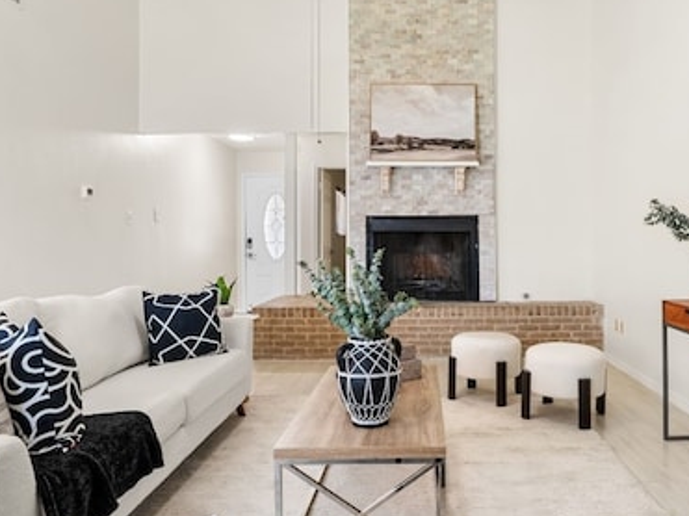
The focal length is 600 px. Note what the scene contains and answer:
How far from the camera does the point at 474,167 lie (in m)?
5.79

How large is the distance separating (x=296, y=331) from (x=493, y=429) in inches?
104

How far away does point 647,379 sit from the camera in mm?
4285

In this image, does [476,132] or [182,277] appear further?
[182,277]

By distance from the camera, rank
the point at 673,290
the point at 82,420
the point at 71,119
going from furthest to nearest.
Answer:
the point at 71,119 > the point at 673,290 > the point at 82,420

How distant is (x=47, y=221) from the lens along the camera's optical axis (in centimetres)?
489

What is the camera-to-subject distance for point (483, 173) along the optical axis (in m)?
5.78

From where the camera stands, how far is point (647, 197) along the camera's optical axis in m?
4.26

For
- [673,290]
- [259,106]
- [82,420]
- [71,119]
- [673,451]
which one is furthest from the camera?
[259,106]

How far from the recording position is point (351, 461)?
2.08 metres

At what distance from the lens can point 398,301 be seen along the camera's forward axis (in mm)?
2511

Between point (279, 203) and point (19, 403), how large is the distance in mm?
6522

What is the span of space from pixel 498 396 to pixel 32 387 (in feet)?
9.08

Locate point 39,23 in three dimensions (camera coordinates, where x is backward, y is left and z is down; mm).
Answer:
(-4774, 2233, -1751)

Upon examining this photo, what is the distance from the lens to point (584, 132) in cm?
567

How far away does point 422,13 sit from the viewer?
5.78m

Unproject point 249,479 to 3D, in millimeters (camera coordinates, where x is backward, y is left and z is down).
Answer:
(-2955, 437, 1057)

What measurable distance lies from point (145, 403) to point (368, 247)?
348cm

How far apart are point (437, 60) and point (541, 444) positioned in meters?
3.94

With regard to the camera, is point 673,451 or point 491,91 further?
point 491,91

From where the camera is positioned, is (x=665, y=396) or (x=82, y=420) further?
(x=665, y=396)

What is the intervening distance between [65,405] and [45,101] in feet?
11.1

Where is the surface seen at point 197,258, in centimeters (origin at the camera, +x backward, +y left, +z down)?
(-743, 171, 1)
